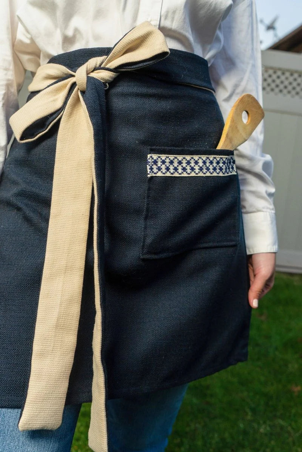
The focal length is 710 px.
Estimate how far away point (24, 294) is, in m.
1.107
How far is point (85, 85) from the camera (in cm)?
113.6
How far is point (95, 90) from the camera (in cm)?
111.2
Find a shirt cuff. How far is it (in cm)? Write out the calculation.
Pixel: (260, 232)
Edge pixels: (258, 212), (263, 252)
Span in pixels = √((263 − 258)² + (252 − 212)²) = 40 px
Actual span ≈ 7.9 cm
Depth = focal length × actual span / span in pixels = 710 × 7.9 / 40 = 140.2 cm
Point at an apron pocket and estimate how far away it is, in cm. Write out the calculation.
Pixel: (190, 200)
Edge pixels: (167, 257), (208, 149)
Span in pixels = √((208 − 167)² + (257 − 149)²) = 116 px
Actual span ≈ 19.3 cm
Depth = focal length × actual span / span in pixels = 710 × 19.3 / 116 = 118.1 cm
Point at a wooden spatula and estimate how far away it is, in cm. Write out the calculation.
Pixel: (238, 124)
Edge pixels: (225, 148), (255, 98)
Span in pixels = √((255 − 225)² + (148 − 98)²) = 58 px
Actual span ≈ 10.6 cm
Depth = focal length × actual span / span in pixels = 710 × 10.6 / 58 = 129.8 cm
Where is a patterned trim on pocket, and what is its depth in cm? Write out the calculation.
Pixel: (190, 165)
Edge pixels: (147, 165), (235, 166)
Span in pixels = √((235 − 147)² + (166 − 165)²) = 88 px
Actual span ≈ 14.8 cm
Depth = focal length × actual span / span in pixels = 710 × 14.8 / 88 = 119.4 cm
